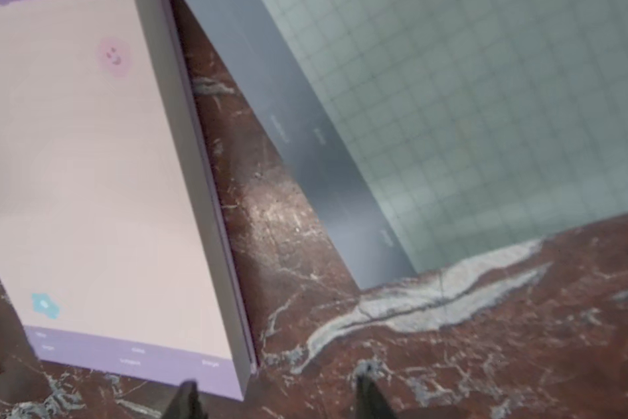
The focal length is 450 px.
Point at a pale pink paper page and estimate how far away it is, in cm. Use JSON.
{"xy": [30, 83], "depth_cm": 12.0}
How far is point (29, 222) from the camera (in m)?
0.14
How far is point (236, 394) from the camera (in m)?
0.15
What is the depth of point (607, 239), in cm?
10.4
